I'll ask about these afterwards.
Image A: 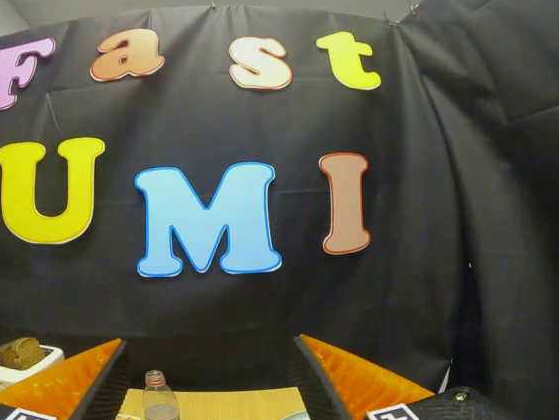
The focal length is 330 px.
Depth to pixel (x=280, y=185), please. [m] 0.865
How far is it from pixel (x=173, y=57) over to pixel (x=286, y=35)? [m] 0.395
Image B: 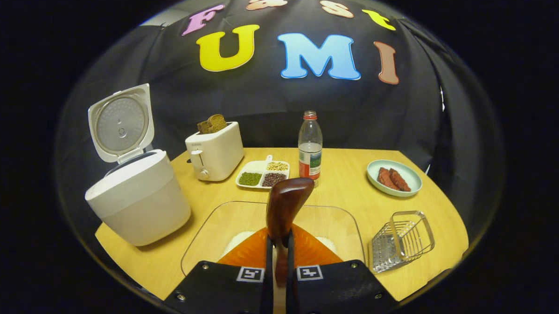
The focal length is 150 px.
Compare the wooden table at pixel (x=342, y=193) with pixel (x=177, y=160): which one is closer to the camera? wooden table at pixel (x=342, y=193)
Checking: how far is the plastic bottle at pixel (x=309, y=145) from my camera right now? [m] 0.360
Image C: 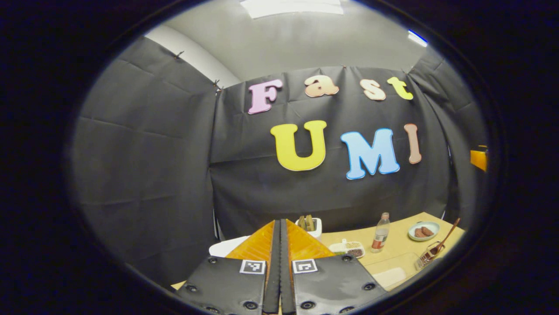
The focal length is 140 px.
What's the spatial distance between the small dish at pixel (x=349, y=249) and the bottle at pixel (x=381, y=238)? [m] 0.178
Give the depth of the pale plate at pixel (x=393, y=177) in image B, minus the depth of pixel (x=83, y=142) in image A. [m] -0.380
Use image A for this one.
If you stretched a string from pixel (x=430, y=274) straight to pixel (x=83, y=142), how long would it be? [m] 1.063
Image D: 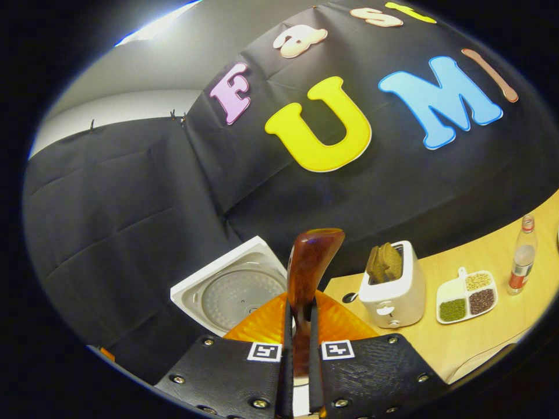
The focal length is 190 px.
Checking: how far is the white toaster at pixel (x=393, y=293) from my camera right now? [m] 0.289
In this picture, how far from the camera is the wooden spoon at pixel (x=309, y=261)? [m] 0.093
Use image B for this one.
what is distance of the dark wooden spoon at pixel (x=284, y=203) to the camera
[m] 0.091
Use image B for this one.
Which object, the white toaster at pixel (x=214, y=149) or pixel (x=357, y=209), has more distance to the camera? white toaster at pixel (x=214, y=149)
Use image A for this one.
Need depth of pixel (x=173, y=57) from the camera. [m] 0.853
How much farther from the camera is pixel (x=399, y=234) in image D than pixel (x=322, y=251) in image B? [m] 0.476
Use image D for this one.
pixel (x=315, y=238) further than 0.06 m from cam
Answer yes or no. yes
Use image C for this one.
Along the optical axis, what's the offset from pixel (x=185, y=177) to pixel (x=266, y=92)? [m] 0.263
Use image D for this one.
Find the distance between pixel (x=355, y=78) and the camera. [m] 0.441
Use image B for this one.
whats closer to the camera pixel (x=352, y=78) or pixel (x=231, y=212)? pixel (x=231, y=212)
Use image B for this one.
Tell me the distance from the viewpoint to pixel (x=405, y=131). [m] 0.638
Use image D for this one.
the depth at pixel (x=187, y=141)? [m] 1.032
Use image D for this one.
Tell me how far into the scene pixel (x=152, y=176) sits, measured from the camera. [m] 0.948
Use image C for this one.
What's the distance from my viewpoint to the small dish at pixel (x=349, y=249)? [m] 0.468
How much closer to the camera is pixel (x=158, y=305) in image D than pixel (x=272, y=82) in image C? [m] 0.362
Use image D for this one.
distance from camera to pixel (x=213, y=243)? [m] 1.013
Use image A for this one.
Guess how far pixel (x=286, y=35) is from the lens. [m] 0.954
